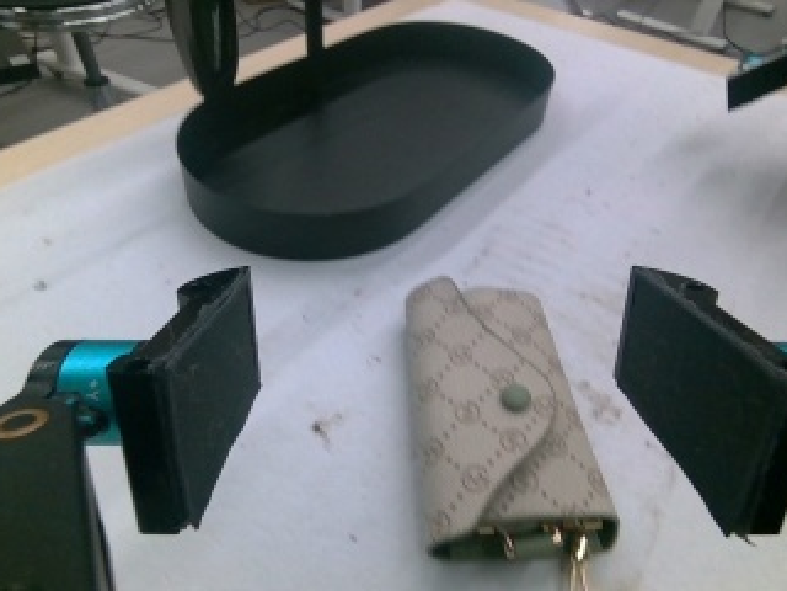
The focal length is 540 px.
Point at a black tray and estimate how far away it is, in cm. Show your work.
Location: (362, 136)
Edges: (180, 130), (537, 130)
Apparent span = 537 − 180 = 357 px
Real span ≈ 23.4 cm
Distance from the camera = focal length × real span / apparent span = 540 × 23.4 / 357 = 35.4 cm
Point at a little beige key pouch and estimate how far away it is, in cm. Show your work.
Location: (502, 417)
Edges: (413, 427), (577, 410)
Apparent span = √((577 − 413)² + (427 − 410)²) = 165 px
Real span ≈ 6.0 cm
Distance from the camera = focal length × real span / apparent span = 540 × 6.0 / 165 = 19.6 cm
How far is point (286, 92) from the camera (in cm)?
37.3
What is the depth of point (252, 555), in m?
0.17
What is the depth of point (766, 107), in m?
0.44
